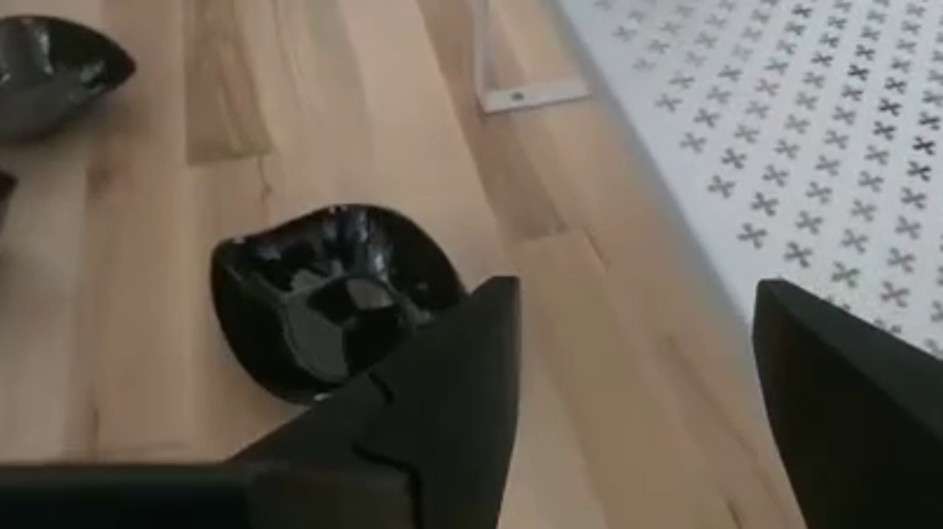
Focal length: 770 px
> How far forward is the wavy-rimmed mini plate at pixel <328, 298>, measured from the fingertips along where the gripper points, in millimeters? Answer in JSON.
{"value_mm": 167}
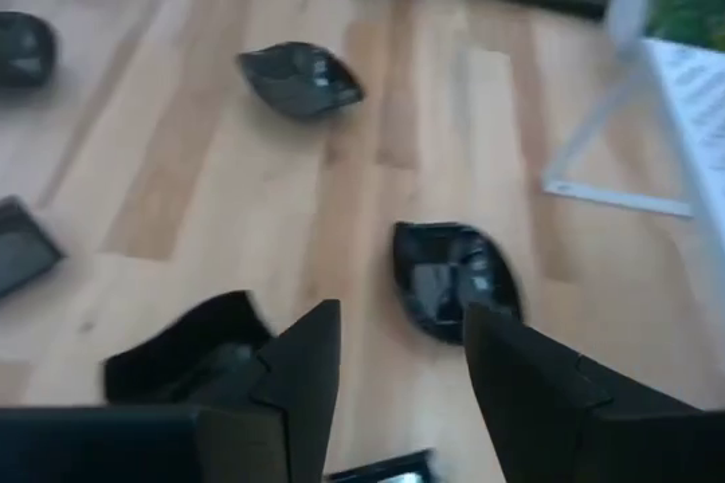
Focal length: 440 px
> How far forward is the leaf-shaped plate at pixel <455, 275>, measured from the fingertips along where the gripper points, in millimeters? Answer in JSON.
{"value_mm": 172}
